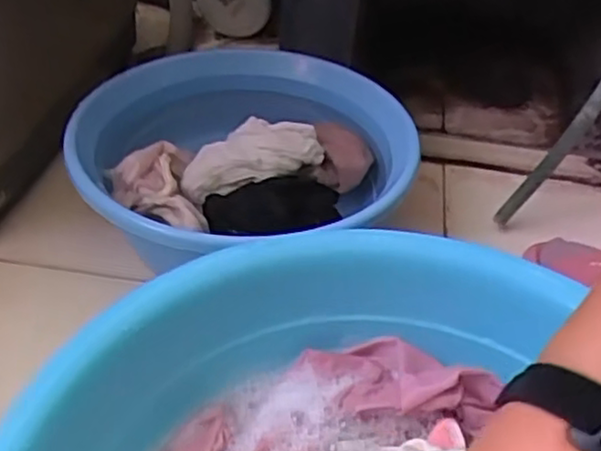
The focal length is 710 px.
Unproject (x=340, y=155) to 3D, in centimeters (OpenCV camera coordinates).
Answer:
(4.1, -7.3, 73.8)

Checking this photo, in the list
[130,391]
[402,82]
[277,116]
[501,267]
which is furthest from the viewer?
[402,82]

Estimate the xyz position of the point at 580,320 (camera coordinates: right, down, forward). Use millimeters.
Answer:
(120, 41, 303)

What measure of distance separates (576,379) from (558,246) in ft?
1.595

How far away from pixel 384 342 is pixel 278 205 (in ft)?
0.599

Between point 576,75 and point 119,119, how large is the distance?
26.11 inches

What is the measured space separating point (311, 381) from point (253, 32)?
2.356ft

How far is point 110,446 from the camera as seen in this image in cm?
46.0

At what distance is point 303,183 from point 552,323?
28.4 centimetres

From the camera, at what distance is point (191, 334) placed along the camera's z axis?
484 mm

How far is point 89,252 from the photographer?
2.375 ft

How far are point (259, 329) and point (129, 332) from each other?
0.334 feet

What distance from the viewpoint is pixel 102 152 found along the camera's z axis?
77.6 centimetres

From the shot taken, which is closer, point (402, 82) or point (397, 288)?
point (397, 288)

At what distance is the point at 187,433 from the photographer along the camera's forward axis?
0.478 metres

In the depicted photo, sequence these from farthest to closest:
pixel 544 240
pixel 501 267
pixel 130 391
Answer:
pixel 544 240
pixel 501 267
pixel 130 391

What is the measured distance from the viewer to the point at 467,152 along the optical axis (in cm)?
87.4

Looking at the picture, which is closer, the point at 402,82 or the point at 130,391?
the point at 130,391

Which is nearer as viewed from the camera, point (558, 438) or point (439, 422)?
point (558, 438)

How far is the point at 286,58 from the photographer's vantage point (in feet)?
2.664

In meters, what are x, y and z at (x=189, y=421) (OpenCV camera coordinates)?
(-0.080, 0.140, 0.503)

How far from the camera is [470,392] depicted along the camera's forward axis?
0.498 metres

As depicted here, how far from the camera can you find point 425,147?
2.869 ft
